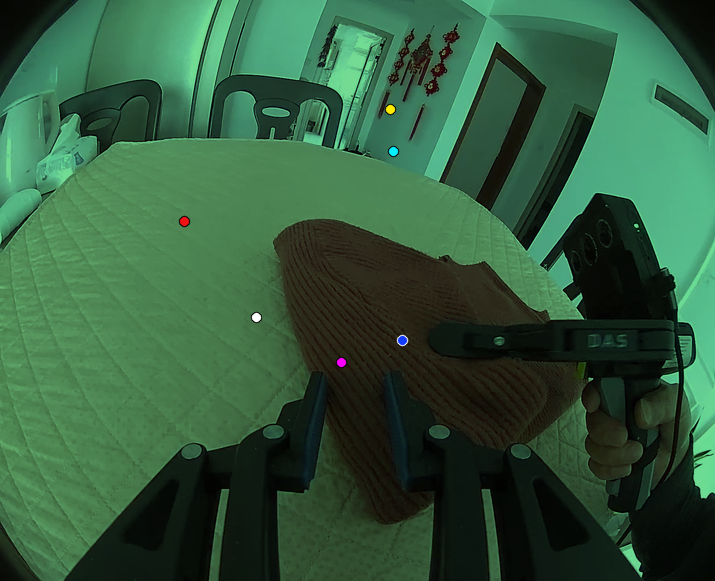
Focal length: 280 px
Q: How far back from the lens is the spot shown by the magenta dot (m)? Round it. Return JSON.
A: {"result_m": 0.14}
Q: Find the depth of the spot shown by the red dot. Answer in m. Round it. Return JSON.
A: {"result_m": 0.23}
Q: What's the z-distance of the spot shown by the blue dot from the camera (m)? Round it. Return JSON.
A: {"result_m": 0.15}
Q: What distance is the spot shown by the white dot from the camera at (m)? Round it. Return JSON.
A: {"result_m": 0.18}
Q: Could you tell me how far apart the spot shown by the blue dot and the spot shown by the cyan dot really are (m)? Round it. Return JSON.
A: {"result_m": 3.15}
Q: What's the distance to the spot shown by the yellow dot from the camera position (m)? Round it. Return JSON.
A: {"result_m": 2.68}
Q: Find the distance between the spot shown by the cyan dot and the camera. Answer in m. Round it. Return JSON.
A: {"result_m": 2.74}
